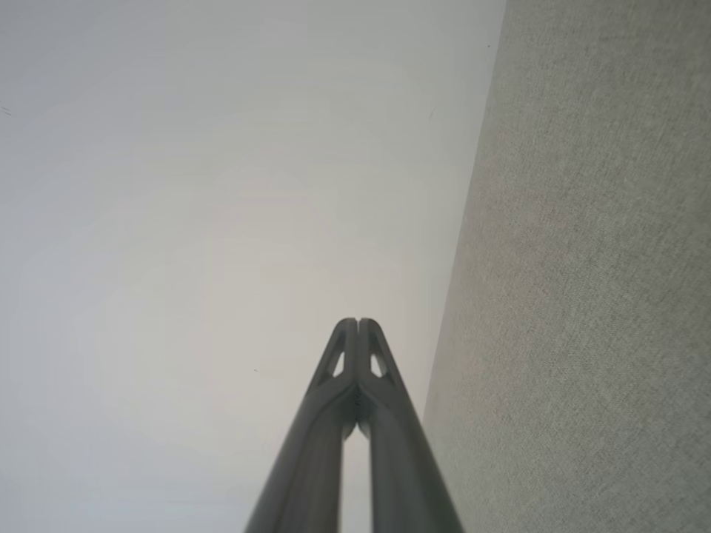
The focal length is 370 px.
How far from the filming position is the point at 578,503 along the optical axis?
185 millimetres

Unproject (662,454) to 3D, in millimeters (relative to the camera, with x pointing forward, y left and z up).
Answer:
(137, -121, -74)

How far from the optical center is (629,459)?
152 millimetres

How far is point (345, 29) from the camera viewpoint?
0.453 m

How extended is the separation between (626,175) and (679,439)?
106 millimetres

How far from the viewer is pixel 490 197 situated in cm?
30.1

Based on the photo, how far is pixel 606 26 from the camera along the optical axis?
0.542ft

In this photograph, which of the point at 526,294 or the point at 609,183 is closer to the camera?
the point at 609,183

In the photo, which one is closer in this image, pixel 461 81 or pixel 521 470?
pixel 521 470

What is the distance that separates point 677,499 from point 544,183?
16.3 centimetres

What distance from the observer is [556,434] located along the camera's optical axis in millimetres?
202

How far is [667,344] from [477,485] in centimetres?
24.6

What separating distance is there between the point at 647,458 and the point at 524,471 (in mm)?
109

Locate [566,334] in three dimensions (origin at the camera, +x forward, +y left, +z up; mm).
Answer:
(193, -114, -37)

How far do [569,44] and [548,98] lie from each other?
29mm

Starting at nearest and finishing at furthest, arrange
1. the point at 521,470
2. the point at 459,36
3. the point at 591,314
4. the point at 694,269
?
the point at 694,269
the point at 591,314
the point at 521,470
the point at 459,36

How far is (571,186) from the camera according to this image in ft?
0.626

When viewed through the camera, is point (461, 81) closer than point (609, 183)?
No

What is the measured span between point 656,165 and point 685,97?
0.99 inches

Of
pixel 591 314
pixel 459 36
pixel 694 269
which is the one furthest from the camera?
pixel 459 36

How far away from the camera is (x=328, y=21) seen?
17.62 inches

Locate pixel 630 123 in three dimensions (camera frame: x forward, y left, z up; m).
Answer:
(0.150, -0.117, 0.061)

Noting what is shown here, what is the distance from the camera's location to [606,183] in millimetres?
165
